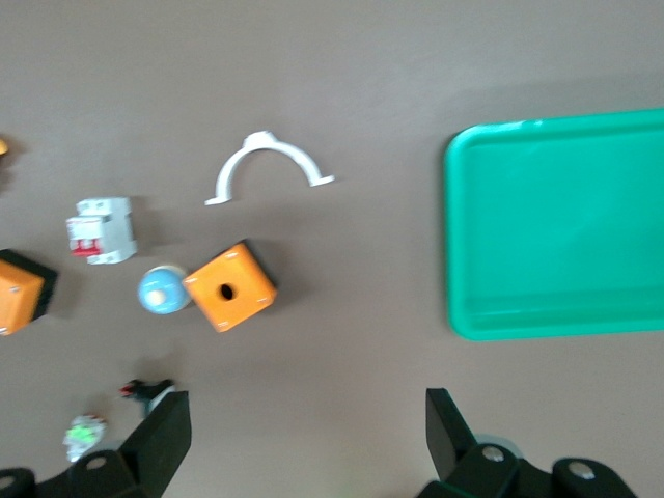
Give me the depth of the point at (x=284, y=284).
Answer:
Close to 52.6 centimetres.
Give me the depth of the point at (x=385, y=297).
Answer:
Close to 52.6 centimetres.
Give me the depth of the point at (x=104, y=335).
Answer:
Close to 55.5 centimetres.
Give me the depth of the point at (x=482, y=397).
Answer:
Close to 55.8 centimetres.
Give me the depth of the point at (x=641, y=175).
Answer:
Close to 47.4 centimetres.
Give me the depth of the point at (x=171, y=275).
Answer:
Close to 50.0 centimetres.
